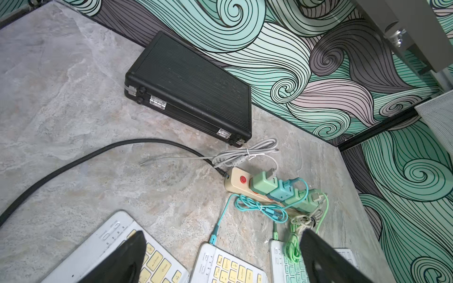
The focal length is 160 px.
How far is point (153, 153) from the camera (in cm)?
32.1
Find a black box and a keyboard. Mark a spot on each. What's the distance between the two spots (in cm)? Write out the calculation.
Black box: at (173, 81), depth ≈ 35.2 cm
Keyboard: at (219, 267), depth ≈ 27.9 cm
Difference in the image plane ≈ 34.8 cm
Depth difference = 35.2 − 27.9 = 7.3 cm
Straight-line distance = √(difference in the image plane² + depth difference²) = √(34.8² + 7.3²) = 35.6 cm
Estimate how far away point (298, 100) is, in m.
0.640
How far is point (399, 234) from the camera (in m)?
0.586
